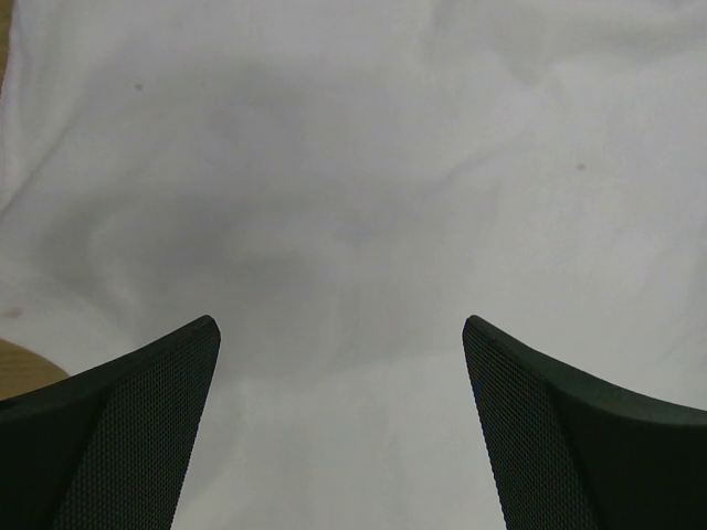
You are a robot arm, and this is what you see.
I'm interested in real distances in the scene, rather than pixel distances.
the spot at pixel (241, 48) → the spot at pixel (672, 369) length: 360 mm.
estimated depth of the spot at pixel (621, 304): 287 mm.
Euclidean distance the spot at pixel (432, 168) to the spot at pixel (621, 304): 172 mm.
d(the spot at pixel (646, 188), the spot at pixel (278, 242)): 228 mm.
